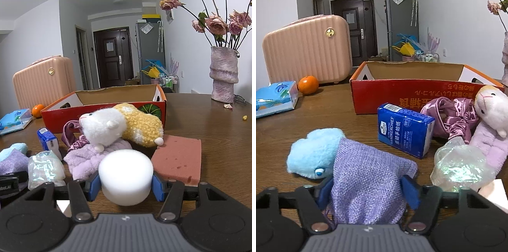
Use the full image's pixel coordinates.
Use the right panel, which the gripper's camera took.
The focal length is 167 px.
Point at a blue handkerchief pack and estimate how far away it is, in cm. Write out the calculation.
Position in the image: (404, 133)
Edges: (377, 122), (431, 139)
Apparent span = √((431 - 377)² + (139 - 122)²) = 57 px
Actual span ≈ 7.6 cm
Depth = focal length · actual span / apparent span = 167 · 7.6 / 57 = 22.3 cm
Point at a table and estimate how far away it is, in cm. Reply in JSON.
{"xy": [258, 144], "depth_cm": 27.0}
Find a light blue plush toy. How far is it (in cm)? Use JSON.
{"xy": [314, 153], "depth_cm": 18.1}
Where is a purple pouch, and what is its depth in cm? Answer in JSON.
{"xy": [367, 179], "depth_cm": 13.8}
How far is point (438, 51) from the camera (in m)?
1.78
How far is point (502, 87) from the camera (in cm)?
25.3
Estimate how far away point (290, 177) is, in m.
0.20
